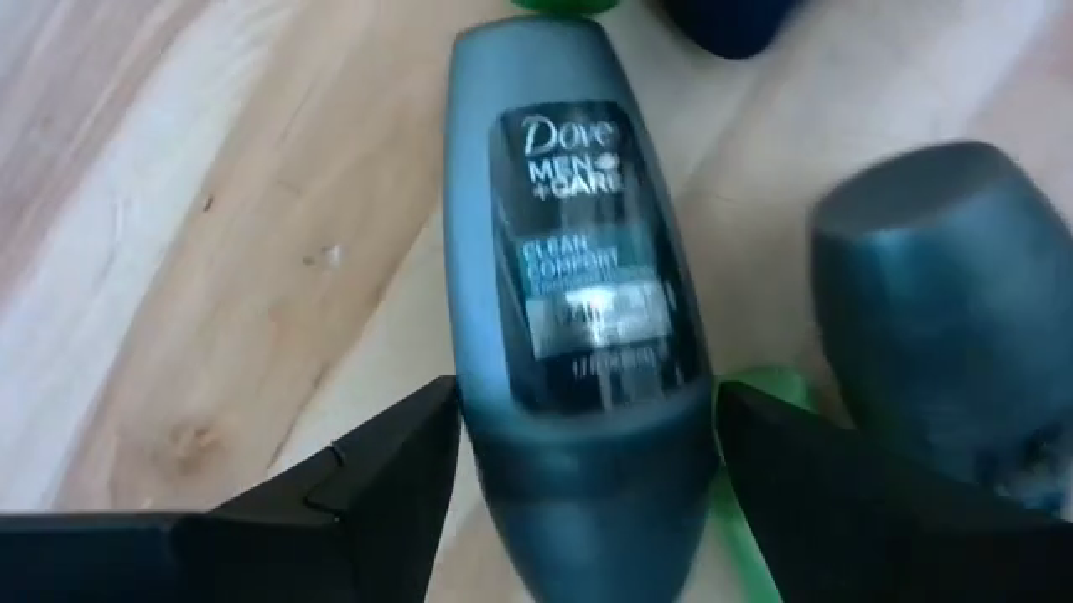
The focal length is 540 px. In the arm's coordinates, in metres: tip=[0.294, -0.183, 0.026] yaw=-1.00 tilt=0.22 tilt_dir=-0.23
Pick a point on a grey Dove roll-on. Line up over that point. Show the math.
Grey Dove roll-on: at (577, 287)
Going straight down, the gripper lands at: (591, 400)
Offset right in the image ≈ -0.007 m
Offset up in the image ≈ 0.026 m
Image right, in the arm's axes = (cos(yaw), sin(yaw)) = (cos(-1.00), sin(-1.00)) = (0.540, -0.841)
Image up, in the arm's axes = (-sin(yaw), cos(yaw)) = (0.841, 0.540)
Move = offset right × image right + offset up × image up = -0.007 × (0.540, -0.841) + 0.026 × (0.841, 0.540) = (0.018, 0.020) m
Target = tip + move = (0.294, -0.183) + (0.018, 0.020) = (0.312, -0.163) m
Length of the move = √(0.018² + 0.020²) = 0.027 m
Lined up before moving (within 0.02 m)? 0.027 ≥ 0.02, so no
